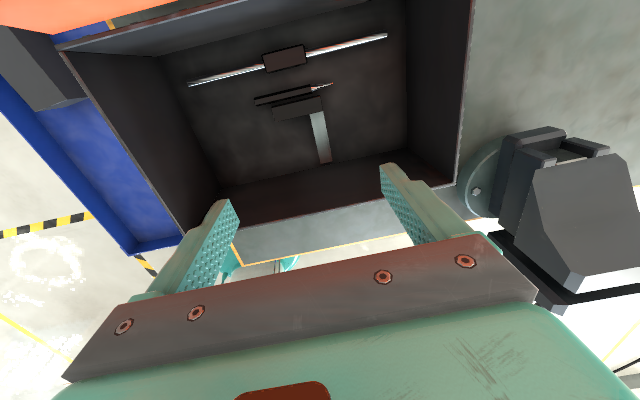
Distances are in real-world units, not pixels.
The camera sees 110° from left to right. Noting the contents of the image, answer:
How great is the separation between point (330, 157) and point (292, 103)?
9.9cm

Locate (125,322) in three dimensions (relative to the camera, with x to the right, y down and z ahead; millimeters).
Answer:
(-54, 34, 63)

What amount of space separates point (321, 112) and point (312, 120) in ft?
0.056

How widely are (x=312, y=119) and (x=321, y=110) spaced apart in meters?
0.019

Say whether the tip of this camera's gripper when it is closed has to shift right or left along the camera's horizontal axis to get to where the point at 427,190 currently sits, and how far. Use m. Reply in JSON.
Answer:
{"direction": "right", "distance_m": 0.060}

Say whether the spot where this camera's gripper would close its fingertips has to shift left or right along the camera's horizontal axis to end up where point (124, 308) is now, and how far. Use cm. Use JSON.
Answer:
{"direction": "left", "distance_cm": 4.9}

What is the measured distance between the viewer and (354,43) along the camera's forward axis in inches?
11.08

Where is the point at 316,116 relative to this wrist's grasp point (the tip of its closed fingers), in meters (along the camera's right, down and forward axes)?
(0.004, -0.116, 0.174)

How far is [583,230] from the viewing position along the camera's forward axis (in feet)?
0.882

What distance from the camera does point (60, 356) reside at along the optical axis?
6.249ft

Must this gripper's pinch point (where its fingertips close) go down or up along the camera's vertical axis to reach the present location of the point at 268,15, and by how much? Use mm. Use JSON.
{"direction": "up", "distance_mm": 177}

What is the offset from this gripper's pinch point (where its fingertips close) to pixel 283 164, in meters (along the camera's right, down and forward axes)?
(-0.050, -0.054, 0.215)

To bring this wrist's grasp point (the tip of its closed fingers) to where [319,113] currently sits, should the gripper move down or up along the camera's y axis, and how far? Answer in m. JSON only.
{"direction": "up", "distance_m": 0.120}

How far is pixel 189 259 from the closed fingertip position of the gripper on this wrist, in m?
0.077

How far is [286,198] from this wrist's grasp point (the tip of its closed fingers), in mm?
156

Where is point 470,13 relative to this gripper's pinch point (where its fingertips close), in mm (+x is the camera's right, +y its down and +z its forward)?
(126, -142, 24)

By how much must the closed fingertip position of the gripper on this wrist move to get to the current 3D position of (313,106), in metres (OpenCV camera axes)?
(0.000, -0.126, 0.162)

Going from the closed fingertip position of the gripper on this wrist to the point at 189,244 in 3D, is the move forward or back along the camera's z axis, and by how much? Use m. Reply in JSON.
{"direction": "back", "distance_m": 0.041}

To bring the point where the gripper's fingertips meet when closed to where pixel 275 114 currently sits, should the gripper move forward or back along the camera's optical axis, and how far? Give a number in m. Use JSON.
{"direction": "forward", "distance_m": 0.164}

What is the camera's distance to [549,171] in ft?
0.913
